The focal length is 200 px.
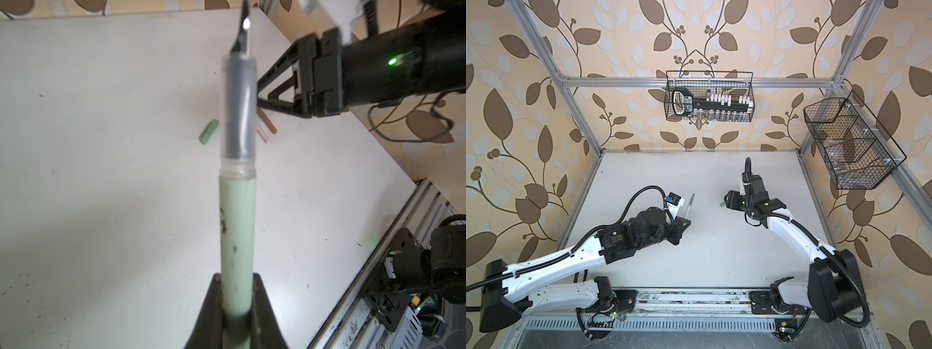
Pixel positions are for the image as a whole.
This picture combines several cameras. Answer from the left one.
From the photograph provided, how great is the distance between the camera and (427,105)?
472mm

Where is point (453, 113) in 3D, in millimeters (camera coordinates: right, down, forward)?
(516, -134, 443)

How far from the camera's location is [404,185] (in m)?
0.481

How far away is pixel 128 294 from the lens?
24.6 cm

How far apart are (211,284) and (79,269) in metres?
0.250

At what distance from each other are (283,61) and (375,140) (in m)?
0.480

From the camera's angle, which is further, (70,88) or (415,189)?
(415,189)

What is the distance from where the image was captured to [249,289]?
6.9 centimetres

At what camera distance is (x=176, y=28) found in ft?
1.613

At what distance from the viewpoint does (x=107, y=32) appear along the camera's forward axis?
1.384 ft

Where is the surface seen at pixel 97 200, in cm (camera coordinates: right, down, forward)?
(-19.2, 3.5, 28.0)

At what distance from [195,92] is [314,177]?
1.000 ft

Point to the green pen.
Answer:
(237,229)

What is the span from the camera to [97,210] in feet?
0.903

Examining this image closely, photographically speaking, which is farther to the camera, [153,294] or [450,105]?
[450,105]

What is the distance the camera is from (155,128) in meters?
0.354

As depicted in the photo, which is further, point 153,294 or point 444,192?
point 444,192

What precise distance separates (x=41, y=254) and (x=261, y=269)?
11.29 inches
